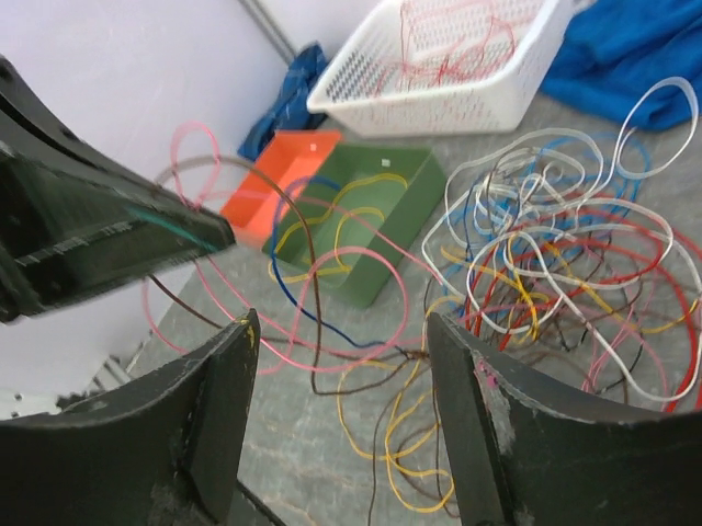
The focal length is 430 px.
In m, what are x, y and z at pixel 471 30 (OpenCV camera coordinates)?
(0.189, -0.364, 0.660)

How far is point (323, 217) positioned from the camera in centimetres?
64.0

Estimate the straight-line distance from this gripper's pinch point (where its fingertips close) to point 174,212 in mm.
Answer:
86

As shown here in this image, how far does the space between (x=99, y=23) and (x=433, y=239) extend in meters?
0.664

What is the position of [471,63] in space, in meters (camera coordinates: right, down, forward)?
(0.186, -0.307, 0.649)

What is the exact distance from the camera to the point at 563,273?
15.16 inches

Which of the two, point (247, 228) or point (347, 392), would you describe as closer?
point (347, 392)

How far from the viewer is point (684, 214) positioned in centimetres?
36.0

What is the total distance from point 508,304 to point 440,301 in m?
0.073

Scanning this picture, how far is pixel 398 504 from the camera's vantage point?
0.360 metres

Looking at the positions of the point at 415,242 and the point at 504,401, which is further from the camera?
the point at 415,242

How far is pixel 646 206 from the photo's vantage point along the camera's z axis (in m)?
0.381

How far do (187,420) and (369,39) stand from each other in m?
0.751

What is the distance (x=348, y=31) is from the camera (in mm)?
827

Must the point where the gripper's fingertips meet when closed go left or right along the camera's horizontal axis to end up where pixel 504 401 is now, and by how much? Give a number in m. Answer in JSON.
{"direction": "right", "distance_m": 0.030}

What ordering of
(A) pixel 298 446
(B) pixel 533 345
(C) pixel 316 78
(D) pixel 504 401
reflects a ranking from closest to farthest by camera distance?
(D) pixel 504 401 < (B) pixel 533 345 < (A) pixel 298 446 < (C) pixel 316 78

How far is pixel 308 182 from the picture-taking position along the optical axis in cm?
61.6

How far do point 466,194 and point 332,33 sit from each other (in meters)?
0.538

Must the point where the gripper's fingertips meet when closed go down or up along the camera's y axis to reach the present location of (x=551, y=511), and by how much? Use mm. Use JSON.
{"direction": "down", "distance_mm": 17}

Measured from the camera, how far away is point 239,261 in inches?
28.34

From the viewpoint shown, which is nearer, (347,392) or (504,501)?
(504,501)

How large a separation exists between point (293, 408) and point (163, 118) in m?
0.607

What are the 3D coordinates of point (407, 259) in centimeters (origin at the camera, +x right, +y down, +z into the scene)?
(6.9, -0.6, 50.9)

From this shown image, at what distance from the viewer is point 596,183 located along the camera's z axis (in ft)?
1.359

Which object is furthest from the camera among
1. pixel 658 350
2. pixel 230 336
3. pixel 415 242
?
pixel 415 242

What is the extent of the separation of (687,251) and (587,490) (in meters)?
0.377

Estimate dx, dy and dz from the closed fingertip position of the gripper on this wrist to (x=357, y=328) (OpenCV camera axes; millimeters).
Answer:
(11, 53, 345)
